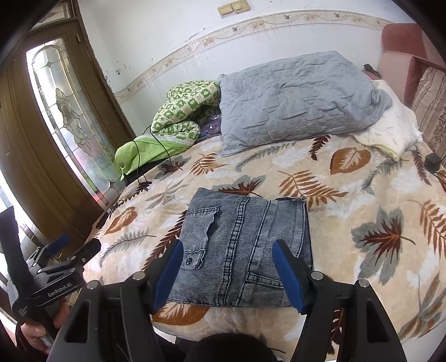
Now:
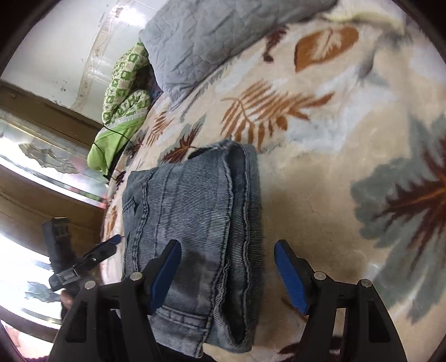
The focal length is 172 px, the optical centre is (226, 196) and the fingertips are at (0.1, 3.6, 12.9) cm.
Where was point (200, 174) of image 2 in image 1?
[285, 209]
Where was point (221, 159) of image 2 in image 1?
[301, 207]
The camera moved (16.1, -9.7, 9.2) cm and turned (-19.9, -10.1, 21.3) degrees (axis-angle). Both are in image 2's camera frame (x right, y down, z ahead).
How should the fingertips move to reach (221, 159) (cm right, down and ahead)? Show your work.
In image 1: (301, 207)
Lens distortion: too large to triangulate
Depth ≈ 14.2 cm
Right of the camera = (x - centre x) · depth / focal length = (221 - 226) · 14.2 / 172 = -0.4 cm
Down from the camera = (y - centre y) · depth / focal length = (159 - 196) · 14.2 / 172 = -3.1 cm
From the fingertips = (right, down, depth) - fingertips = (-0.4, -3.1, 14.2) - (0.1, 3.6, 12.9) = (-0.5, -6.7, 1.3) cm
Is that point where the fingertips would close? no
